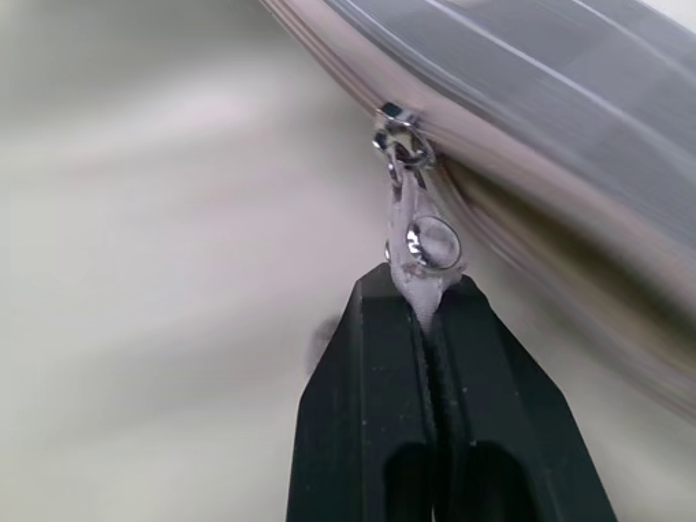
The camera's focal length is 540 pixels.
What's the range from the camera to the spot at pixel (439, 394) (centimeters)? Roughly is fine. 7 centimeters
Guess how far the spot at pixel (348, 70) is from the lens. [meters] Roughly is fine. 0.10 meters
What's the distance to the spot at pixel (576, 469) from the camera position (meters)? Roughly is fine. 0.06 meters
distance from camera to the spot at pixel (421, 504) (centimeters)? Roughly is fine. 6 centimeters
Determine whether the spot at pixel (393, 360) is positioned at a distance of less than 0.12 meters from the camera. yes
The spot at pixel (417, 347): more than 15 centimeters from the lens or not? no
